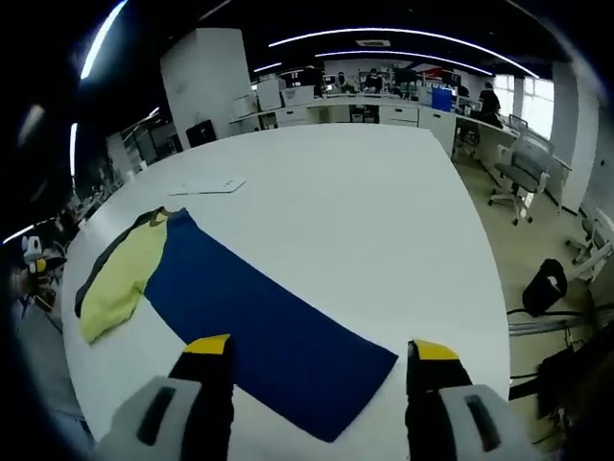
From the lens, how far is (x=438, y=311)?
0.150 m

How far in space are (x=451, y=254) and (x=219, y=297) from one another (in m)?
0.259

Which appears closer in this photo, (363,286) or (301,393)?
(301,393)

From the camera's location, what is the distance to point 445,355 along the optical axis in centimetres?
7.5

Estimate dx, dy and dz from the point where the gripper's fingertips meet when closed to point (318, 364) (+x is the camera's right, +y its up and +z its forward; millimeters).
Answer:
(-11, -35, 9)

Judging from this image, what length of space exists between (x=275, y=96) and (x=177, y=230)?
229.7 cm

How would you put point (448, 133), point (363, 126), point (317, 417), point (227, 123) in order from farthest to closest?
point (227, 123) → point (448, 133) → point (363, 126) → point (317, 417)

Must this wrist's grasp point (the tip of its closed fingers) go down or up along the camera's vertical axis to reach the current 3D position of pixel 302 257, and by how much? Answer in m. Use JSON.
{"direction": "up", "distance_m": 0.042}

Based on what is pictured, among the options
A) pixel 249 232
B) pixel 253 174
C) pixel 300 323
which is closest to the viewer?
pixel 300 323

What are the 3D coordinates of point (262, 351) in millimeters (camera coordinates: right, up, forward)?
(-46, -88, 148)

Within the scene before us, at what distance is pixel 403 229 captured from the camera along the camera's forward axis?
0.233m

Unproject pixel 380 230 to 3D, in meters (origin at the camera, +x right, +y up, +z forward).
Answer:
(0.076, 0.018, 0.236)

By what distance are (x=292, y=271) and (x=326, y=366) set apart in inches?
4.12

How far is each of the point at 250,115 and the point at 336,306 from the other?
8.656ft

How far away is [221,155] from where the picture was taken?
25.80 inches

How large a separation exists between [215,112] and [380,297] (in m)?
3.088

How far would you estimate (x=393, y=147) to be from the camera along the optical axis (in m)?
0.460

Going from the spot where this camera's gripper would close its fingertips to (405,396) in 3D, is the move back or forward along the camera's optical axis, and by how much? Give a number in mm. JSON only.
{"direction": "back", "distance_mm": 21}

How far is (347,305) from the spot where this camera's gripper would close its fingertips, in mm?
46

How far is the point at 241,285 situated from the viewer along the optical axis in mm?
202

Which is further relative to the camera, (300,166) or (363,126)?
(363,126)

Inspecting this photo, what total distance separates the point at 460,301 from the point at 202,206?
0.442m

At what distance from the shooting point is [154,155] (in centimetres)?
361.2

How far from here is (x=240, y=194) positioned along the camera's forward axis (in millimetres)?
363

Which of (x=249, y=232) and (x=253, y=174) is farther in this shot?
(x=253, y=174)

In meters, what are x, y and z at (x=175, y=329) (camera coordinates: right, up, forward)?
(-0.156, -0.092, 0.167)

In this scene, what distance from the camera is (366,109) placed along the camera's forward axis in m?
3.750
